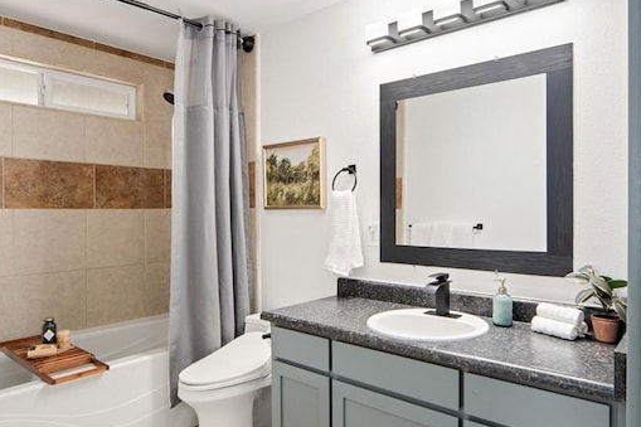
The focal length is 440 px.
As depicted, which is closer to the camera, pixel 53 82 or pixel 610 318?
pixel 610 318

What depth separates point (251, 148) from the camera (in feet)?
9.61

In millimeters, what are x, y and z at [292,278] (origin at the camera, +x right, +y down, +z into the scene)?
(-162, 396, 2688)

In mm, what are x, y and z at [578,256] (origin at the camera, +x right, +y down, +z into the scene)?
(993, 165, 1630)

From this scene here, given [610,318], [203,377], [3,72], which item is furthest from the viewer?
[3,72]

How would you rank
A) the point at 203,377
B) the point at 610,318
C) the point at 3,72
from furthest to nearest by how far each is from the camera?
the point at 3,72 → the point at 203,377 → the point at 610,318

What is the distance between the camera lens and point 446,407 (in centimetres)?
143

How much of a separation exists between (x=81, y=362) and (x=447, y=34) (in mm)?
2389

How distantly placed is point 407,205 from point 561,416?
1.15m

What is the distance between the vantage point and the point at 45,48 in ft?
9.46

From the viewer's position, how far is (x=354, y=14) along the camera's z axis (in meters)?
2.35

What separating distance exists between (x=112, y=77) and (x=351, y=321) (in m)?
2.49

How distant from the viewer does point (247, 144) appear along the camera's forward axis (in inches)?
115

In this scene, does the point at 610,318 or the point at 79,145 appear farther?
the point at 79,145

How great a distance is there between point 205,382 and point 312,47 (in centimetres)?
187

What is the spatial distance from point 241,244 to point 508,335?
168 centimetres

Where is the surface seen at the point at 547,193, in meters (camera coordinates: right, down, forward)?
(0.91, -0.08, 1.70)

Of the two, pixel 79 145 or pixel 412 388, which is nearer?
pixel 412 388

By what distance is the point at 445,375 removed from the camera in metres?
1.43

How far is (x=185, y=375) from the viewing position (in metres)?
2.19

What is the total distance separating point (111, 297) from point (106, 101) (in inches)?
53.8

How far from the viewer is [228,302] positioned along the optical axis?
8.83 feet

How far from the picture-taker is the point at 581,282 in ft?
5.09
